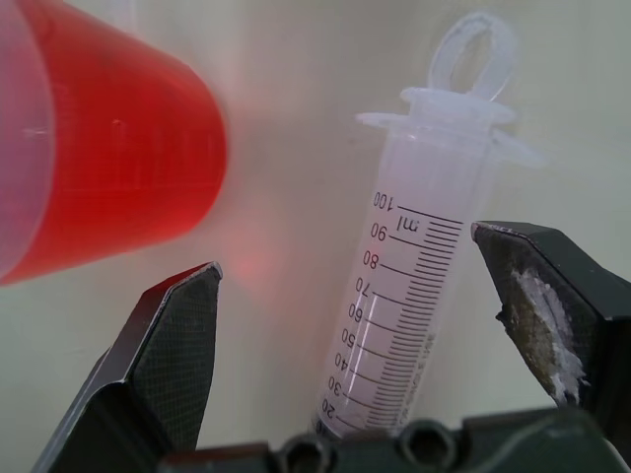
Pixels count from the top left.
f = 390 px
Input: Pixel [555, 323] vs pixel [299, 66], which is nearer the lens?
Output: Pixel [555, 323], it seems.
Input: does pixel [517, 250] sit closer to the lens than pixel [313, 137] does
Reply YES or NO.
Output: YES
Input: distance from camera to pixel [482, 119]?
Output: Pixel [482, 119] sits about 3.9 inches away.
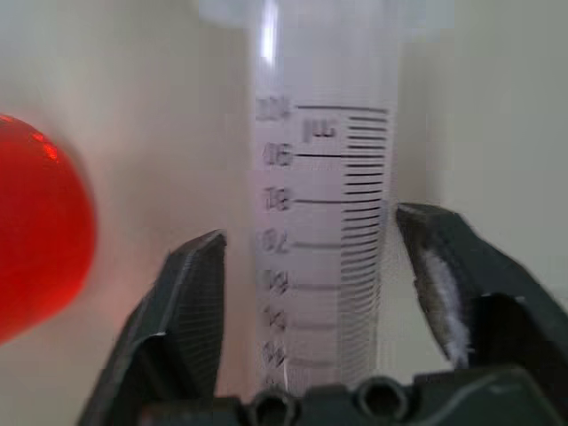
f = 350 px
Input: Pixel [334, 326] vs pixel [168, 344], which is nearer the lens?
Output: Pixel [168, 344], it seems.
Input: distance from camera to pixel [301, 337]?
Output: Pixel [301, 337] sits about 3.4 inches away.
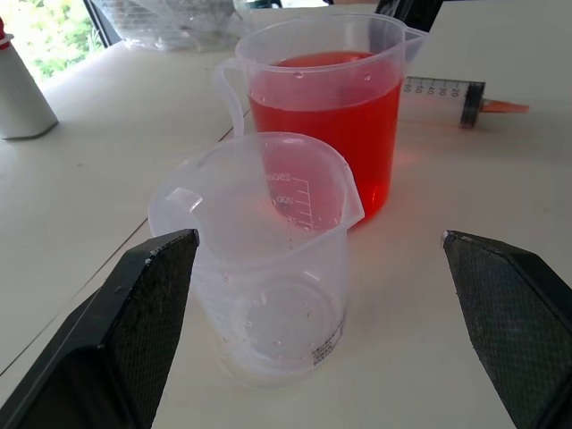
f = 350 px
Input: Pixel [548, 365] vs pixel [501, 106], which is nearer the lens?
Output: Pixel [548, 365], it seems.
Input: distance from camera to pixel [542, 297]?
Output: Pixel [542, 297] sits about 2.5 inches away.
